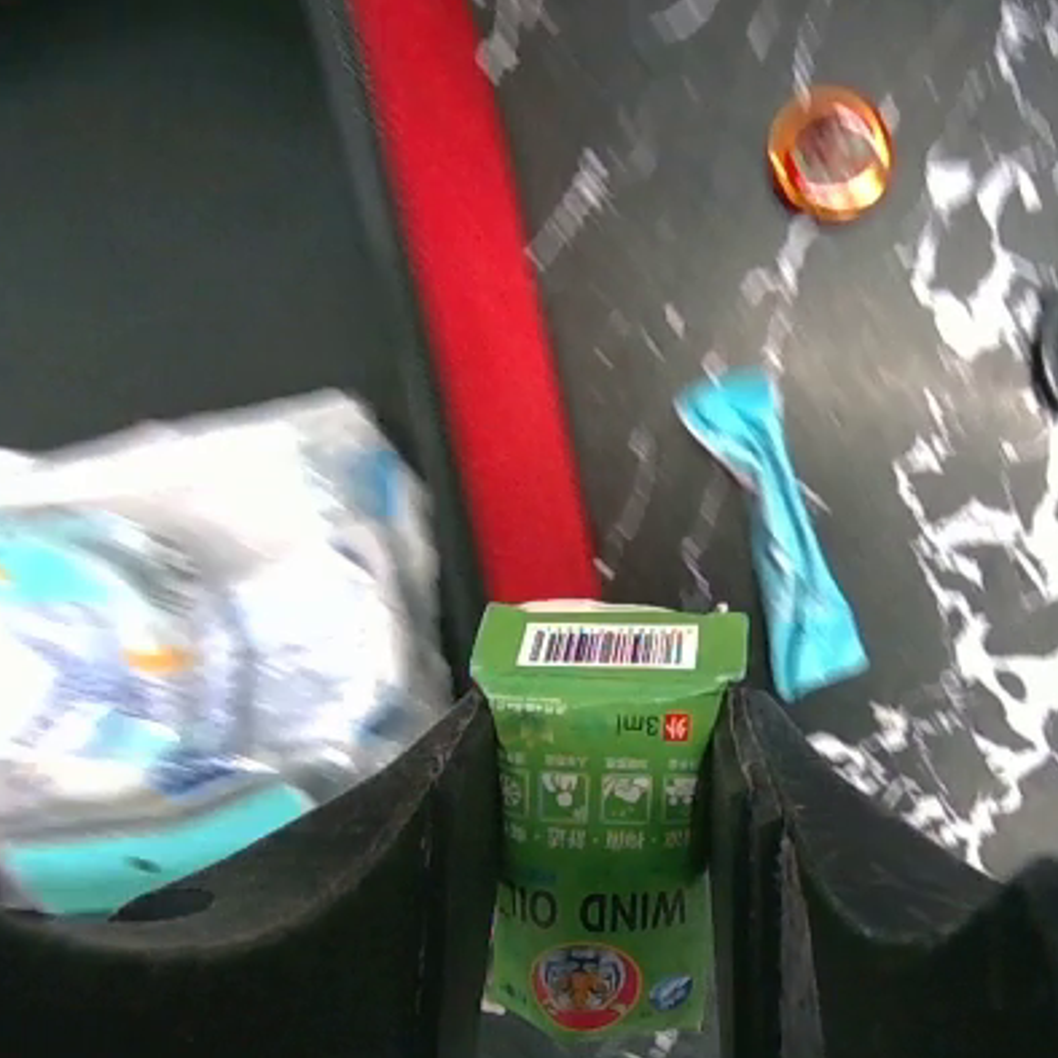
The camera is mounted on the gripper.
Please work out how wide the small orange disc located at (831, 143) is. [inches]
Probably around 1.1 inches.
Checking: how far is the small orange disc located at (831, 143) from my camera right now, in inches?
The small orange disc located at (831, 143) sits about 8.8 inches away.
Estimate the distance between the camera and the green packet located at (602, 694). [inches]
It's about 5.1 inches away.
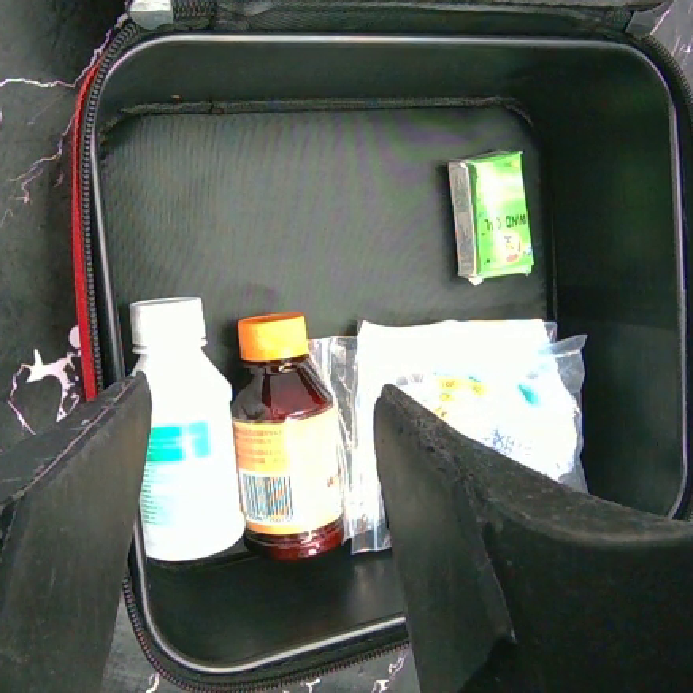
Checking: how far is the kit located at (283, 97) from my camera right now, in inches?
The kit located at (283, 97) sits about 10.9 inches away.
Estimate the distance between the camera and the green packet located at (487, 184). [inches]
It's about 11.5 inches away.
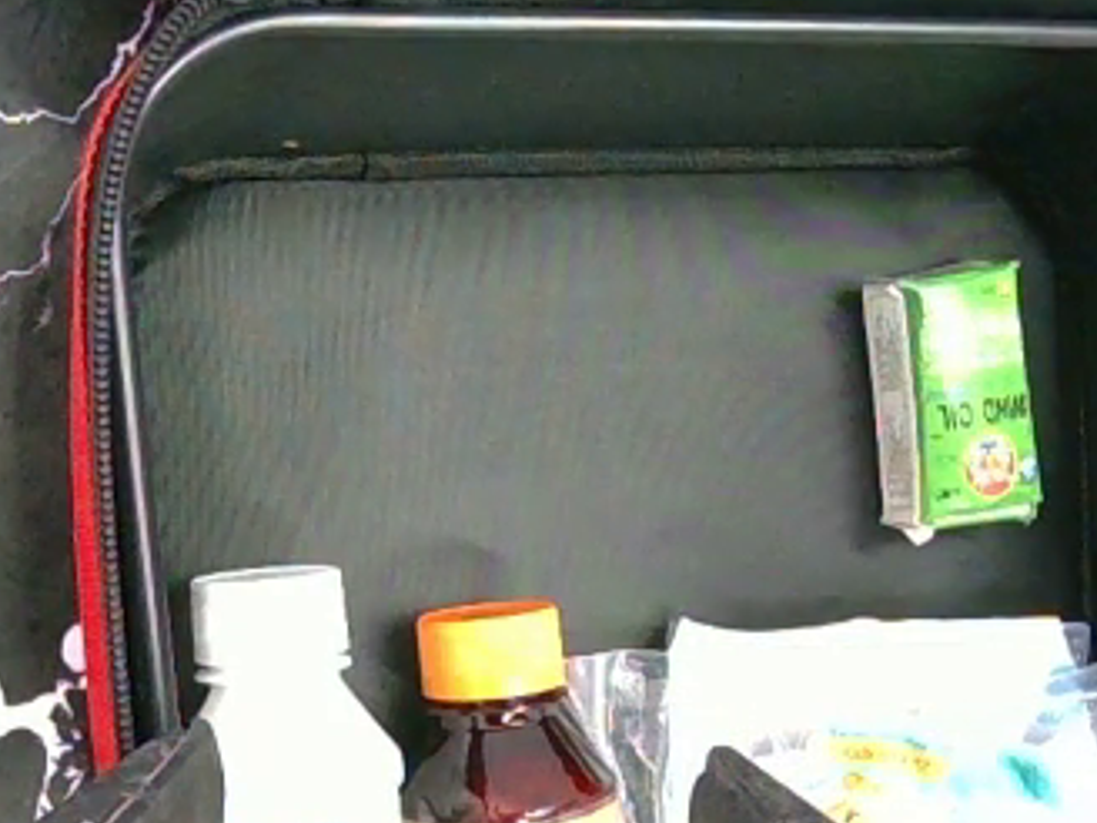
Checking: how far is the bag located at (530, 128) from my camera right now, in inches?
The bag located at (530, 128) sits about 10.3 inches away.
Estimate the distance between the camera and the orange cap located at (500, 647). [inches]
It's about 9.9 inches away.
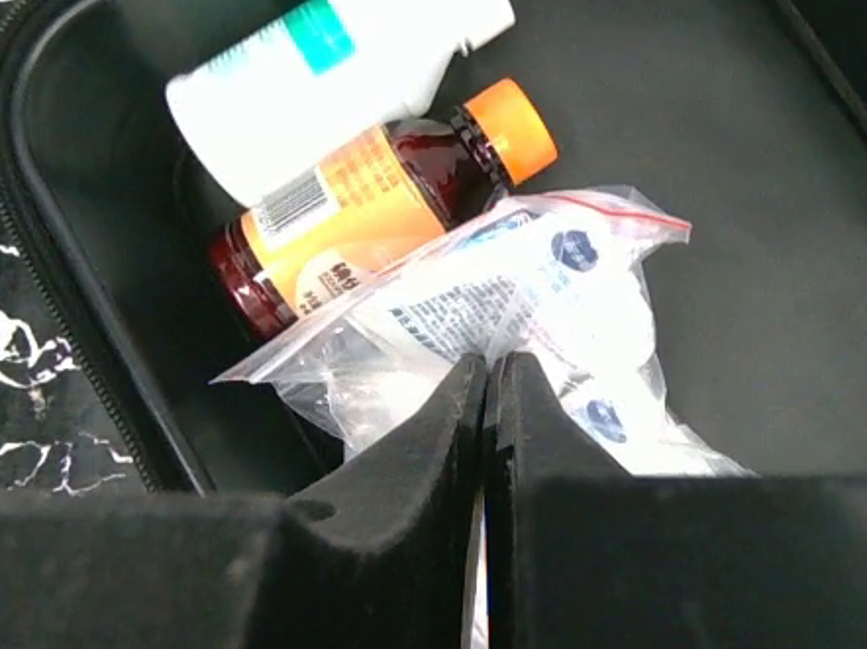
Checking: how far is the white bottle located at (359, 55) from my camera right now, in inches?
The white bottle located at (359, 55) sits about 8.4 inches away.
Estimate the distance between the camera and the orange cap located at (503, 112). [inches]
It's about 8.6 inches away.
